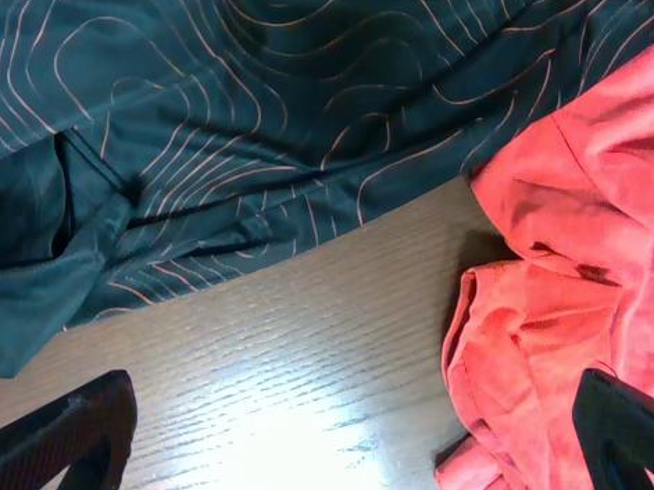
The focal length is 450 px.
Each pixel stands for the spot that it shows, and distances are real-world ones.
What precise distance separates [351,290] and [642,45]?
222 millimetres

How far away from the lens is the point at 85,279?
0.842 feet

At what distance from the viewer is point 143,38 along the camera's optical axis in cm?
26.2

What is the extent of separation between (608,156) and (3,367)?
36.4cm

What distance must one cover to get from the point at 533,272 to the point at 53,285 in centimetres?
26.8

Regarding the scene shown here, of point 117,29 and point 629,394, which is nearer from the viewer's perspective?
point 629,394

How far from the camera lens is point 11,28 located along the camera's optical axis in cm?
25.9

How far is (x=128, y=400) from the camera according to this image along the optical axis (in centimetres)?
9.7

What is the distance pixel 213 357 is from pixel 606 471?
0.222 metres

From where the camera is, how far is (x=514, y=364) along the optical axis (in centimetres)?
24.6

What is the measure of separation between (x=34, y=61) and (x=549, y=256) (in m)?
0.311

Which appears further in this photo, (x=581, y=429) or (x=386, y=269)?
(x=386, y=269)

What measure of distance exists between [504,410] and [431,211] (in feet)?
0.391

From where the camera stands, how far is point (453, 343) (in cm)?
25.8

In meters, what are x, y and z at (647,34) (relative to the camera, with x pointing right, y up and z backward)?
(0.187, 0.123, -0.249)

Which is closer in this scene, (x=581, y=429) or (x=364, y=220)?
(x=581, y=429)

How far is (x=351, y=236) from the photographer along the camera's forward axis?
0.872ft

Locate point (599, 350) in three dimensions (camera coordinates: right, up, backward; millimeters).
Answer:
(159, -62, -253)

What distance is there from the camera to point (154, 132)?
0.264 meters

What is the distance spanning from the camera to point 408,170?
252 millimetres

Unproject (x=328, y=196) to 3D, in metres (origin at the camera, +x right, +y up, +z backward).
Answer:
(0.001, 0.028, -0.257)
